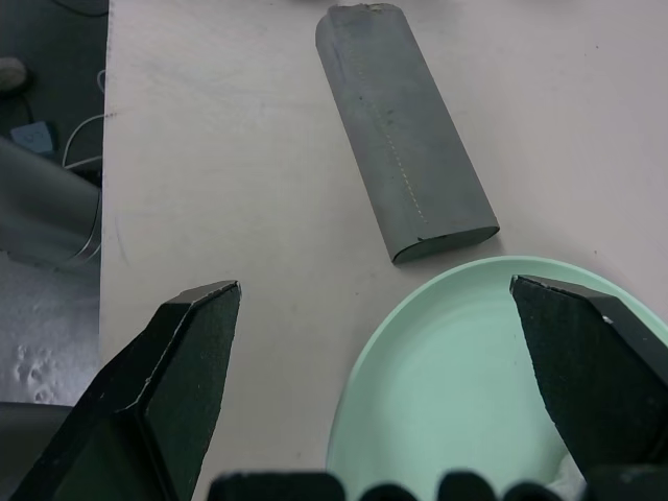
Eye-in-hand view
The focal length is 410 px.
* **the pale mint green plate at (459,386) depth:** 0.176 m.
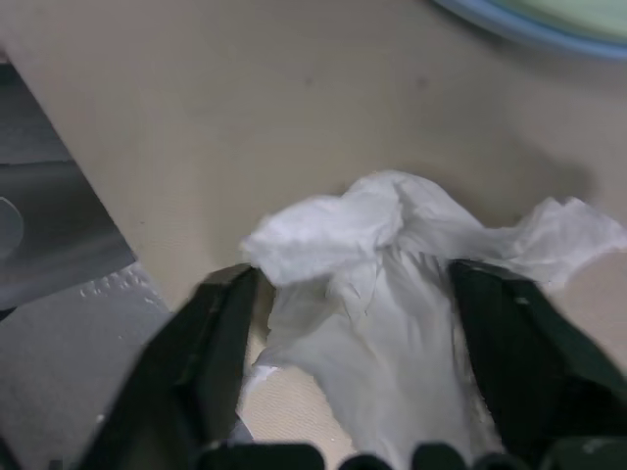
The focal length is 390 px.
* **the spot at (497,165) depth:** 0.097 m.
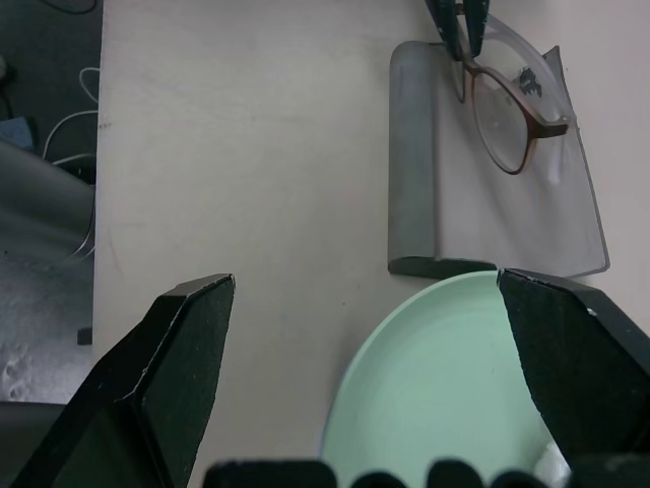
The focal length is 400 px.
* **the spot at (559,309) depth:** 0.078 m.
